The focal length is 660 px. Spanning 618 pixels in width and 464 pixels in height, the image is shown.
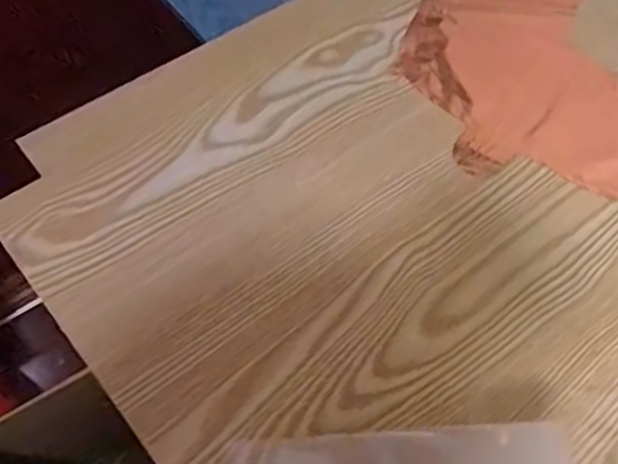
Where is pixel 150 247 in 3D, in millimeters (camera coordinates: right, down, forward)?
(-99, 9, 459)

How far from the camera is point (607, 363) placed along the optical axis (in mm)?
390

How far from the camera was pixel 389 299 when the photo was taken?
0.43 metres

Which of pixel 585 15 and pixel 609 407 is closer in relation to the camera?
pixel 609 407

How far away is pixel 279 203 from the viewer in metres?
0.47

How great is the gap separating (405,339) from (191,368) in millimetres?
128

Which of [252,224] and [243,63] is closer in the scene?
[252,224]

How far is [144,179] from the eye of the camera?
490 mm

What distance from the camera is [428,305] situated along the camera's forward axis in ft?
1.38

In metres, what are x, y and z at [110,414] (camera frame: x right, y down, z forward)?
(-0.254, 0.240, 0.951)

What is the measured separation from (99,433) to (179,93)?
0.59 metres

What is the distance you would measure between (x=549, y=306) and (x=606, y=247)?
6.5 centimetres

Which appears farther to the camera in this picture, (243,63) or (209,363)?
(243,63)

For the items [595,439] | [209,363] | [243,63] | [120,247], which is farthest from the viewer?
[243,63]

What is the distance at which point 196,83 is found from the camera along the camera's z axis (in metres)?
0.54

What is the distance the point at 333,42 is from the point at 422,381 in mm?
292

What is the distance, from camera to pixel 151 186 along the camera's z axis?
19.12 inches

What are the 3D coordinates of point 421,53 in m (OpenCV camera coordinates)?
(0.094, -0.149, 0.538)

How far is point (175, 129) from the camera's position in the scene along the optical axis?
20.27 inches

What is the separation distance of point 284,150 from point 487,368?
0.22 meters

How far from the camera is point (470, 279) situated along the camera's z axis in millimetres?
429

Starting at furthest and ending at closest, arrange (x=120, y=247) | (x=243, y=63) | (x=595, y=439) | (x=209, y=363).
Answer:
(x=243, y=63) > (x=120, y=247) > (x=209, y=363) > (x=595, y=439)

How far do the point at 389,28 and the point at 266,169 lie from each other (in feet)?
0.57
